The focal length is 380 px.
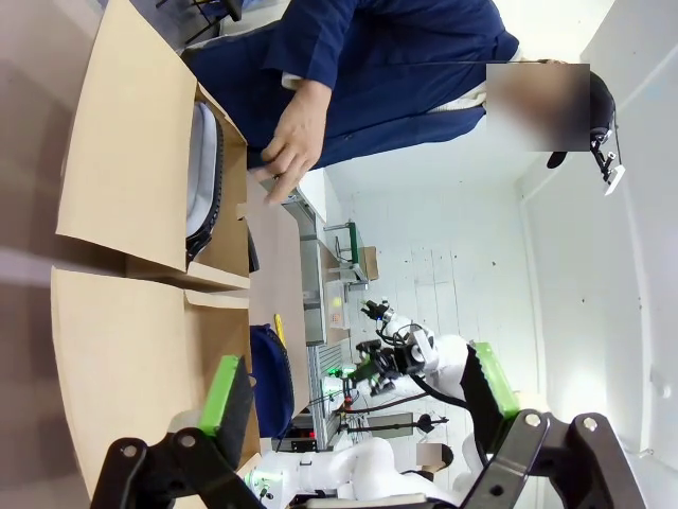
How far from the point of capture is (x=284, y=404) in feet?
2.272

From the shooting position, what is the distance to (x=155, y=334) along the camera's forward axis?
0.299 m

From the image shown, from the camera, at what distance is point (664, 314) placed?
1574 millimetres

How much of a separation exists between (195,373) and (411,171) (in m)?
3.313

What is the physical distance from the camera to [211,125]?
443 mm

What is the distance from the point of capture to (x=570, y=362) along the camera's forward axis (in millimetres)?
2687

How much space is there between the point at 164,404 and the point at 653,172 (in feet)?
7.927

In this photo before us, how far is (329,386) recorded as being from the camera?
2.026m

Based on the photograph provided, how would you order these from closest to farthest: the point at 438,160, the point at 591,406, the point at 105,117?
the point at 105,117 → the point at 591,406 → the point at 438,160

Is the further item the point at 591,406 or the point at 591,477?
the point at 591,406

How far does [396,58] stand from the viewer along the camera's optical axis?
2.114ft

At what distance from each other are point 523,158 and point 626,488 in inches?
146.68

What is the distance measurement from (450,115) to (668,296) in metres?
1.836

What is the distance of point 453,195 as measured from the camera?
12.315 feet

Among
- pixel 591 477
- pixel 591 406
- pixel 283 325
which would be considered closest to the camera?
pixel 591 477

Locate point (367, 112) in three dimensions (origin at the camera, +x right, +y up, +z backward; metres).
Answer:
(0.056, 0.295, -0.732)

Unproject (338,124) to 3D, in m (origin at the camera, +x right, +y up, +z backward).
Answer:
(-0.001, 0.277, -0.752)

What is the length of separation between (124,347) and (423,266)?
139.11 inches

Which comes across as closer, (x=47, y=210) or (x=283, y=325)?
(x=47, y=210)

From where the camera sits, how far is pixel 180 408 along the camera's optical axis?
1.060ft

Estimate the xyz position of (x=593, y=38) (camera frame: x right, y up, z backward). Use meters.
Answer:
(1.740, 1.511, -1.889)

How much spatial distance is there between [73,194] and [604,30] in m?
2.846

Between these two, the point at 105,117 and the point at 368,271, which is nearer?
the point at 105,117
